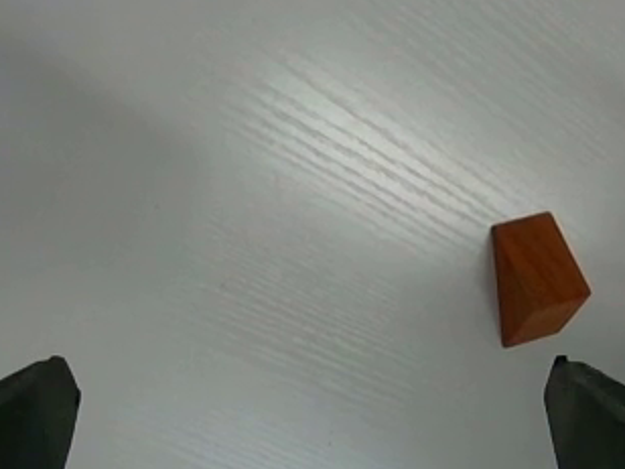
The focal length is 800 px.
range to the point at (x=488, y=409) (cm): 36.3
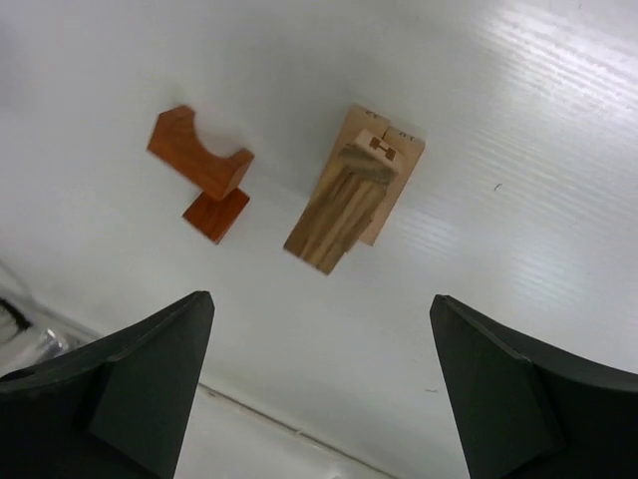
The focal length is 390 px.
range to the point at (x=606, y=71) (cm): 19.5
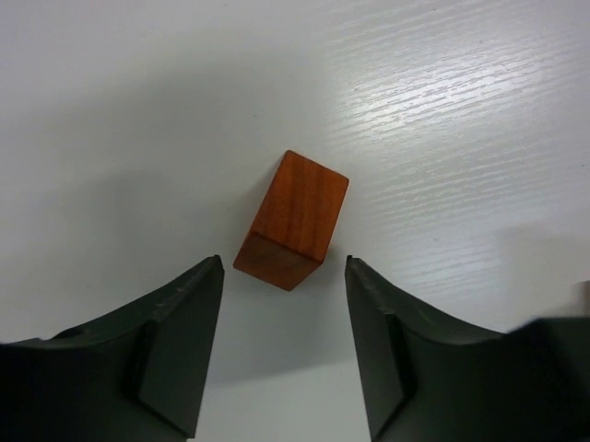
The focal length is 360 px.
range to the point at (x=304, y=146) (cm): 15.0
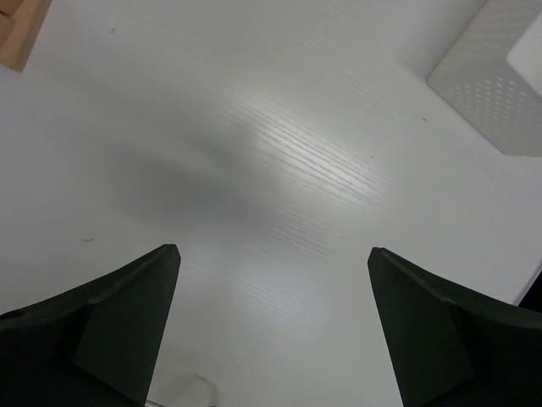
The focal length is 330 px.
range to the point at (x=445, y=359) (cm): 8.2
